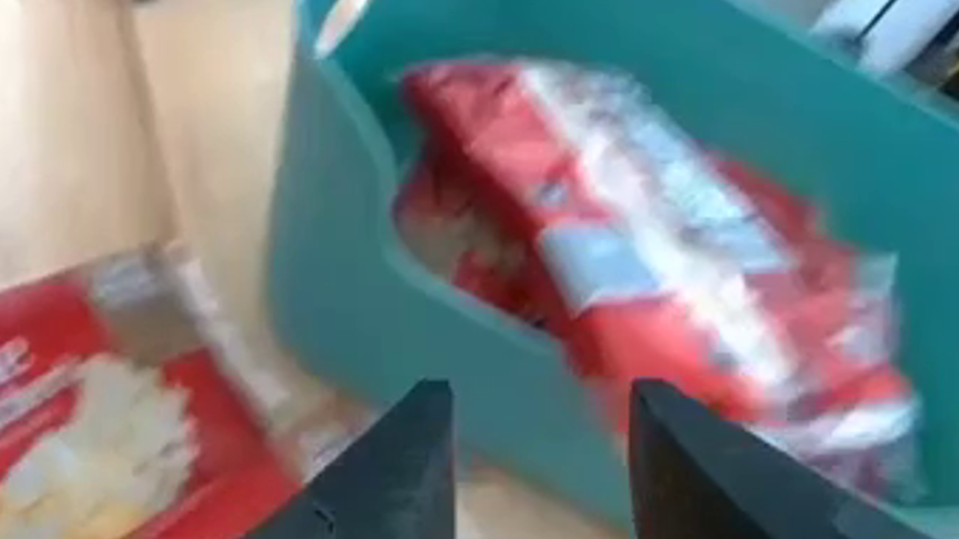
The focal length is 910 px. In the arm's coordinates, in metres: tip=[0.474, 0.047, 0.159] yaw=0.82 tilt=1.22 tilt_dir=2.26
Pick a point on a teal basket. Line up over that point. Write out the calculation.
Teal basket: at (337, 227)
Spot straight below the gripper: below the image
Error right in the image ≈ -0.018 m
Error up in the image ≈ 0.121 m
Image right, in the arm's axes = (cos(yaw), sin(yaw)) = (cos(0.82), sin(0.82)) = (0.682, 0.731)
Image up, in the arm's axes = (-sin(yaw), cos(yaw)) = (-0.731, 0.682)
Move = error right × image right + error up × image up = -0.018 × (0.682, 0.731) + 0.121 × (-0.731, 0.682) = (-0.101, 0.069) m
Target = tip + move = (0.474, 0.047) + (-0.101, 0.069) = (0.373, 0.116) m
Distance to move = √((-0.101)² + 0.069²) = 0.122 m
Lined up already (within 0.02 m)? 0.122 ≥ 0.02, so no
